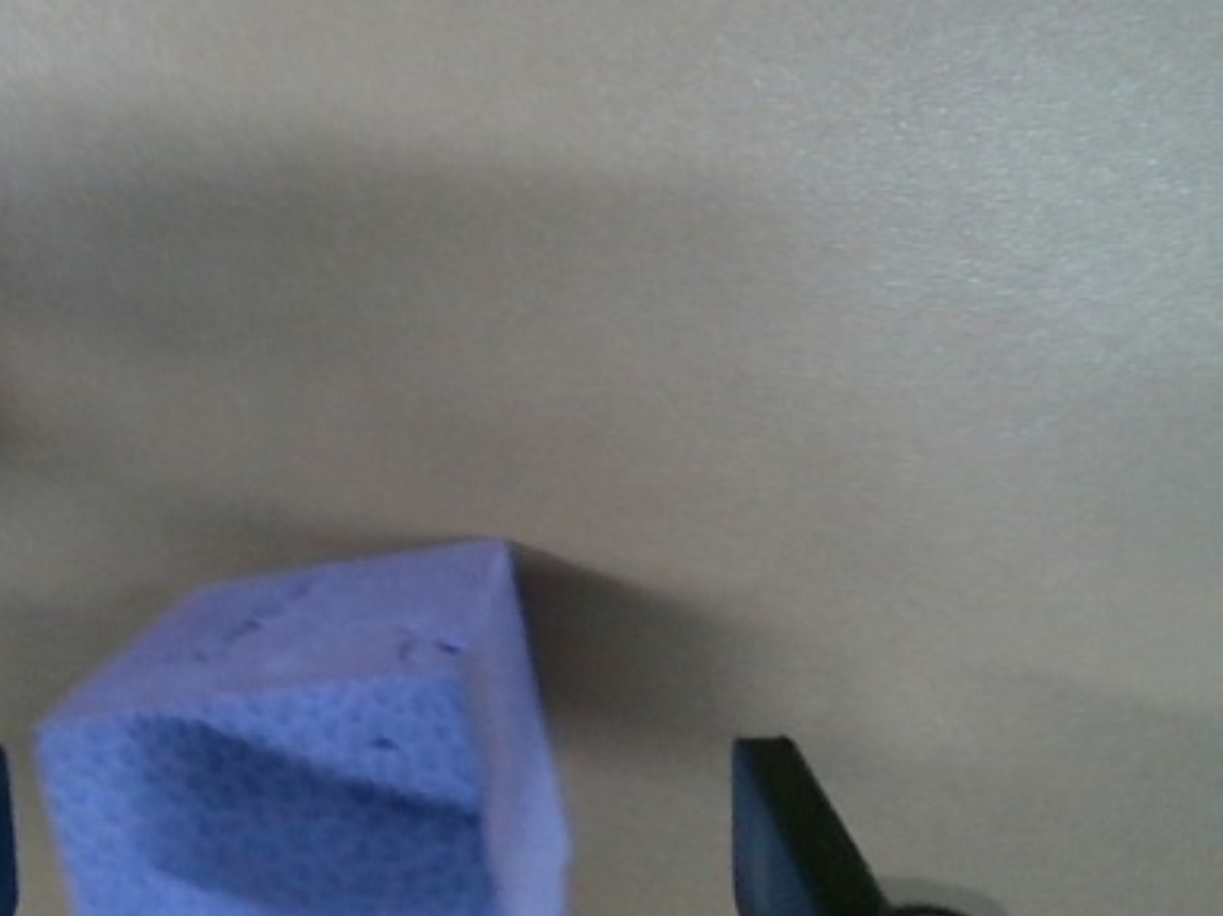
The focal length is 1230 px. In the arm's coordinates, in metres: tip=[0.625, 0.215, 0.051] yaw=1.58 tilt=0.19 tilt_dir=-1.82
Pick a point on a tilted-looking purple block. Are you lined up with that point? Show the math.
Tilted-looking purple block: at (308, 816)
Spot straight below the gripper: (376, 758)
Offset right in the picture ≈ -0.007 m
Offset up in the picture ≈ -0.006 m
Picture right, in the arm's axes = (cos(yaw), sin(yaw)) = (cos(1.58), sin(1.58)) = (-0.009, 1.000)
Picture up, in the arm's axes = (-sin(yaw), cos(yaw)) = (-1.000, -0.009)
Move = offset right × picture right + offset up × picture up = -0.007 × (-0.009, 1.000) + (-0.006) × (-1.000, -0.009) = (0.006, -0.007) m
New position = tip + move = (0.625, 0.215) + (0.006, -0.007) = (0.631, 0.208) m
Distance to move = √(0.006² + (-0.007)²) = 0.009 m
Lined up (within 0.02 m)? 0.009 < 0.02, so yes
